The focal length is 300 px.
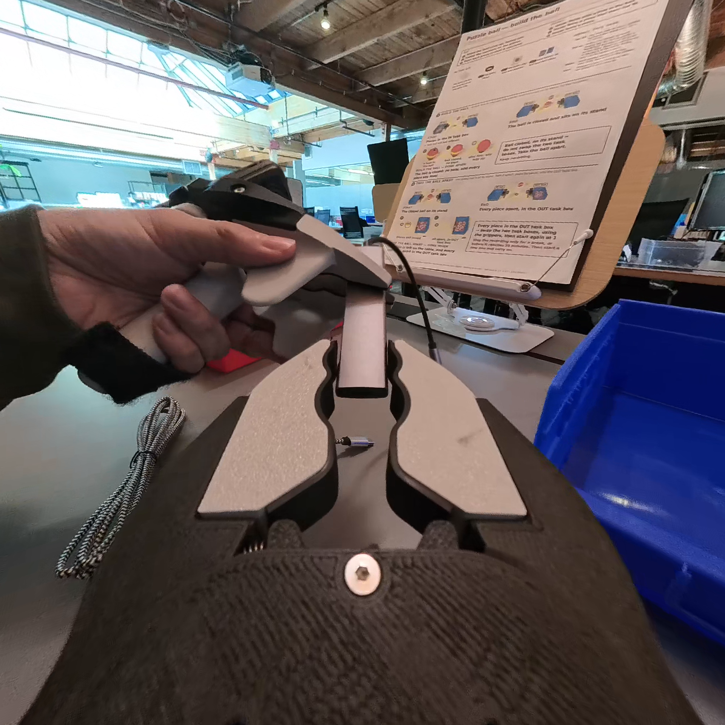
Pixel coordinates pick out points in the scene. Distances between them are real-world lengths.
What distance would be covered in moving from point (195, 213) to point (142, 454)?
17.1 cm

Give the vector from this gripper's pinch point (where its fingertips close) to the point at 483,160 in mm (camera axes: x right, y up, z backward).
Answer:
(179, 292, -306)

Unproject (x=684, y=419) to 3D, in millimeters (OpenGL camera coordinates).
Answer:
(320, -57, -303)

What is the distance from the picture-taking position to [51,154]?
4.892 metres

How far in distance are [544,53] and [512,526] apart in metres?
0.653

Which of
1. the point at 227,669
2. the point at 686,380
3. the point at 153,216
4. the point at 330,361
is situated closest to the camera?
the point at 227,669

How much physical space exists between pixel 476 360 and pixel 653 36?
0.435 meters

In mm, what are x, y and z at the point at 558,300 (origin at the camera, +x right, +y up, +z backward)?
(239, 75, -371)

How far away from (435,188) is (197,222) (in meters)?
0.448

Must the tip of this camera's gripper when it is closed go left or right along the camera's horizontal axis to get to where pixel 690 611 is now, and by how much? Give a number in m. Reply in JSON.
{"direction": "right", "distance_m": 0.139}

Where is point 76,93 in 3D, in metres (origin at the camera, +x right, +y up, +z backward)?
(-4.273, 4.009, -4.538)

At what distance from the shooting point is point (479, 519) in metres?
0.063

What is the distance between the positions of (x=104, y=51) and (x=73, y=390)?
6.837 metres

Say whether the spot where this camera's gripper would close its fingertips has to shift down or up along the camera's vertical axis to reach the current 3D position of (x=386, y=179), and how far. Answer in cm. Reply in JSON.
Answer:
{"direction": "up", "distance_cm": 118.1}

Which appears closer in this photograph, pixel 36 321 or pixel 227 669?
pixel 227 669

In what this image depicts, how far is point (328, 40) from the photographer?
4751 millimetres

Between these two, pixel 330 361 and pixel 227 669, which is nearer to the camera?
pixel 227 669

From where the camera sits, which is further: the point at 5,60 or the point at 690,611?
the point at 5,60

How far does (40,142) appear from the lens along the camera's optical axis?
471.5 cm

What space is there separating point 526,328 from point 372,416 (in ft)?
1.303

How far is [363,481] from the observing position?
0.737 feet

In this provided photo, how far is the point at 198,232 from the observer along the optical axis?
144 millimetres

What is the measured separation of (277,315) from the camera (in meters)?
0.185

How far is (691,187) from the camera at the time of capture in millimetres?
4325

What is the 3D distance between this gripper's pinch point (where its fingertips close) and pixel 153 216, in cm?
11.7

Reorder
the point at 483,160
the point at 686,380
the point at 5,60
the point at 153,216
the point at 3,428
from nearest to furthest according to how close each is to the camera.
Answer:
the point at 153,216
the point at 3,428
the point at 686,380
the point at 483,160
the point at 5,60

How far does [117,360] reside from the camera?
0.147 metres
